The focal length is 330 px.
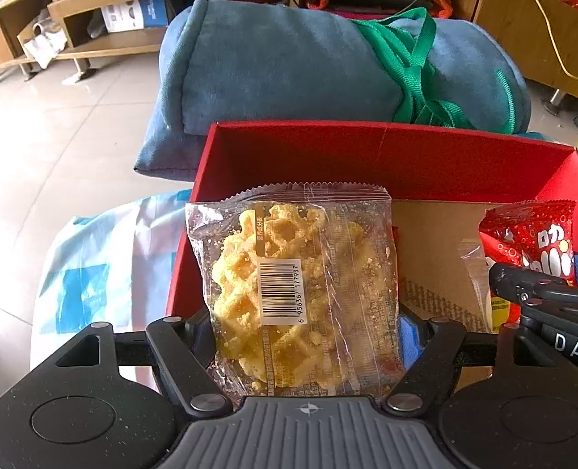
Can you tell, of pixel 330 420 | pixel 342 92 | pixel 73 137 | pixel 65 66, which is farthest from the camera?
pixel 65 66

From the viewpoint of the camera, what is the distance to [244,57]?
216 millimetres

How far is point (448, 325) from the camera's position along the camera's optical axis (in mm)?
95

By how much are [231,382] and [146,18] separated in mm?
961

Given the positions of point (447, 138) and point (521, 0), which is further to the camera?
point (521, 0)

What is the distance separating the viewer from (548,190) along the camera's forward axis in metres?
0.224

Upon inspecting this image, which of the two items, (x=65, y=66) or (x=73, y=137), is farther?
(x=65, y=66)

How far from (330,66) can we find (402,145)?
3.42 inches

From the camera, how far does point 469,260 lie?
21.9 centimetres

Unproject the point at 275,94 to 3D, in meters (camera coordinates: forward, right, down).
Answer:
(0.217, -0.010, -0.097)

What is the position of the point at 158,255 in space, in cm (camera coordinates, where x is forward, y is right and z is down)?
(23.9, -9.9, 1.6)

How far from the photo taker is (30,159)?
0.691 meters

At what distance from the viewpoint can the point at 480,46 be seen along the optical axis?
0.905 ft

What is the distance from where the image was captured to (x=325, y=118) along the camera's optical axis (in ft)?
0.759

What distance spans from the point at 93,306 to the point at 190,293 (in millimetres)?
117

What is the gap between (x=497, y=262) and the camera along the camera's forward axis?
0.489 feet

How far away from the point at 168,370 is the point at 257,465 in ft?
0.118

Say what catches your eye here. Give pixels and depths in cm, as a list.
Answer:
- Trolli bag (533,234): 15.2 cm
- red box (381,148): 21.5 cm
- green strap (415,77): 23.5 cm
